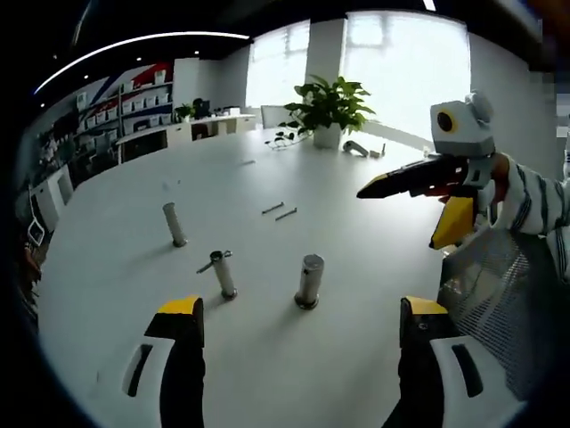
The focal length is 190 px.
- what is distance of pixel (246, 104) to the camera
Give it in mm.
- 3684 mm
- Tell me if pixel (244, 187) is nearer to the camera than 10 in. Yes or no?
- no
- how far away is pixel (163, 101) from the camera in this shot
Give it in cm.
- 324.3 cm
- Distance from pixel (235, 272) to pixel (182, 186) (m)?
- 0.318 m
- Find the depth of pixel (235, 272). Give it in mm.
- 220 mm
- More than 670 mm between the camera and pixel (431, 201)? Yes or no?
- no
